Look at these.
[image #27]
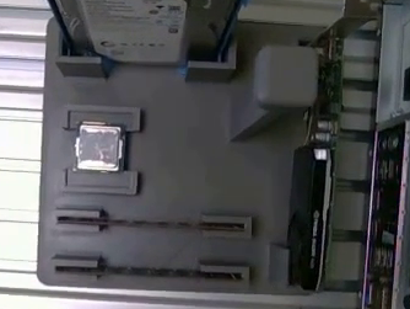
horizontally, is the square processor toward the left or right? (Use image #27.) Left
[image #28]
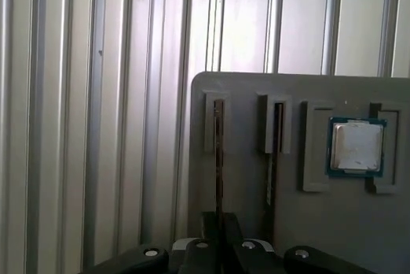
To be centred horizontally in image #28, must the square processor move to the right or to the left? Left
